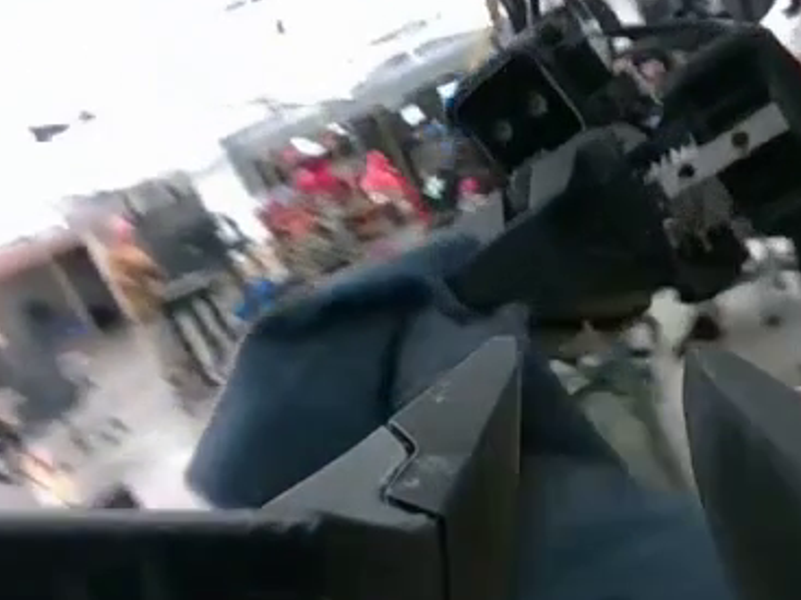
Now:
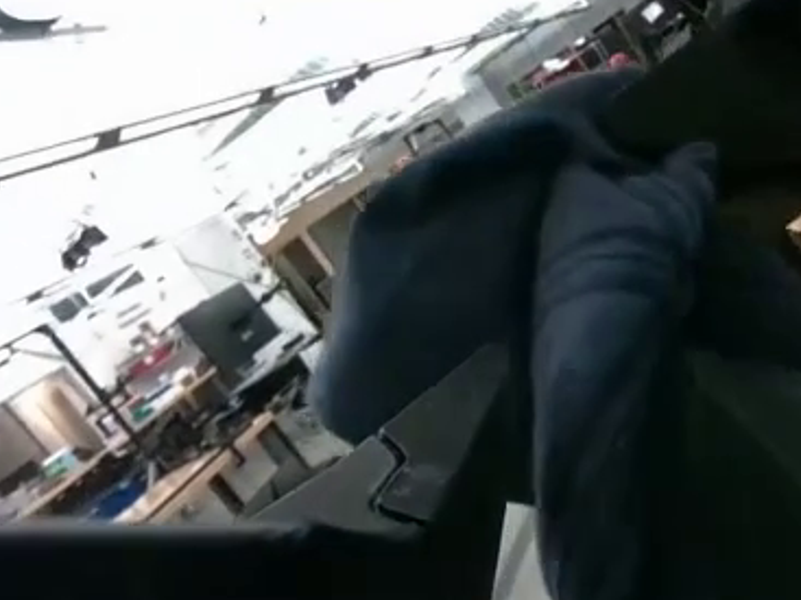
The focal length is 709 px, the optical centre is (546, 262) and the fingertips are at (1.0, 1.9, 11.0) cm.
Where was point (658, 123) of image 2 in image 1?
[489, 285]
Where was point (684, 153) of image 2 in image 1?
[507, 308]
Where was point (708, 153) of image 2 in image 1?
[522, 310]
